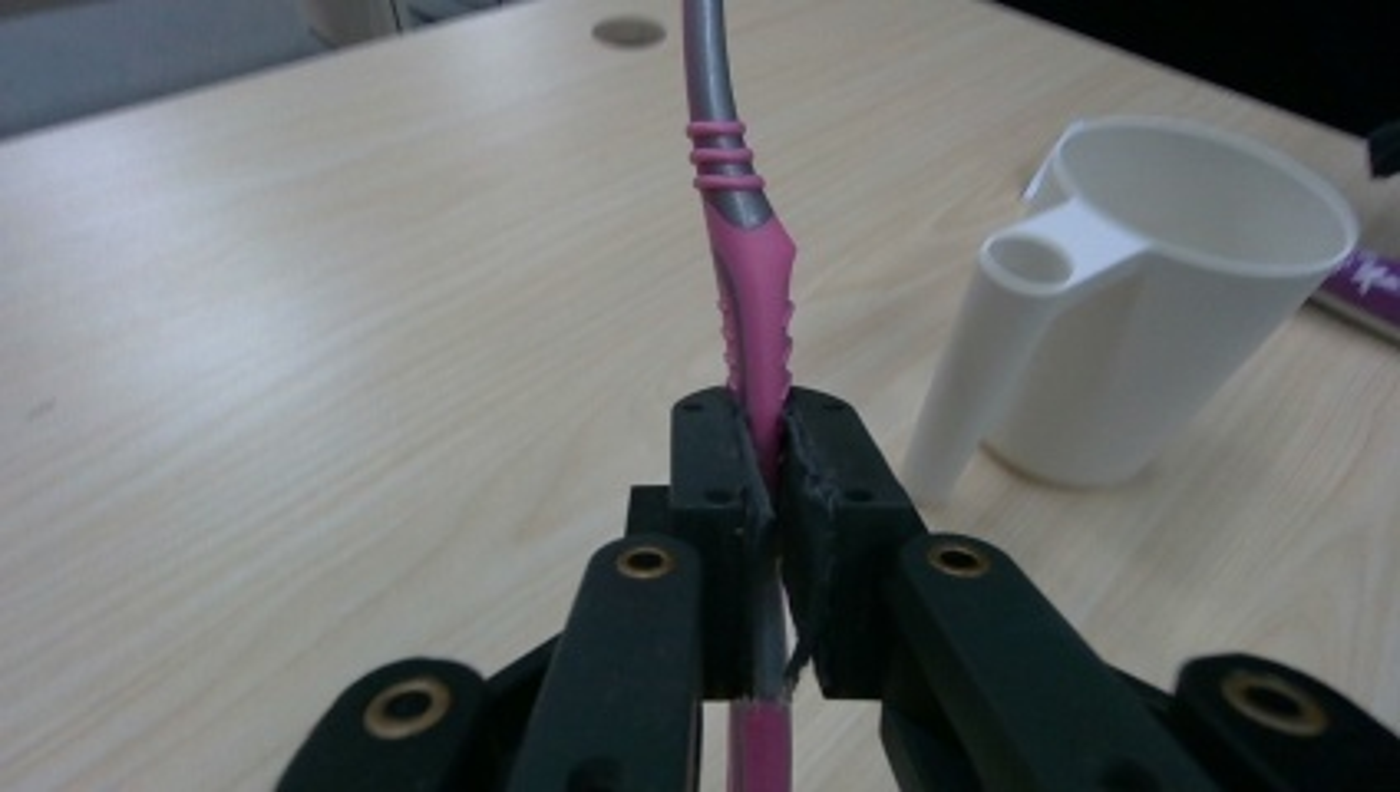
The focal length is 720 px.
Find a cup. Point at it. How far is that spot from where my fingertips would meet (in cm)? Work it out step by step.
Where the fingertips would meet: at (765, 437), depth ≈ 11.2 cm
Cup: at (1157, 311), depth ≈ 18.0 cm
Ahead = object depth − fingertip depth = 18.0 − 11.2 = 6.8 cm
Right of the fingertips ≈ 10.6 cm
Down from the fingertips ≈ -2.8 cm
Total distance = √(ahead² + right² + down²) = √(6.8² + 10.6² + (-2.8)²) = 12.9 cm
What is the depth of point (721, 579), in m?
0.078
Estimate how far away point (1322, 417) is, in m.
0.272
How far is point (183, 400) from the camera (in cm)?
24.4
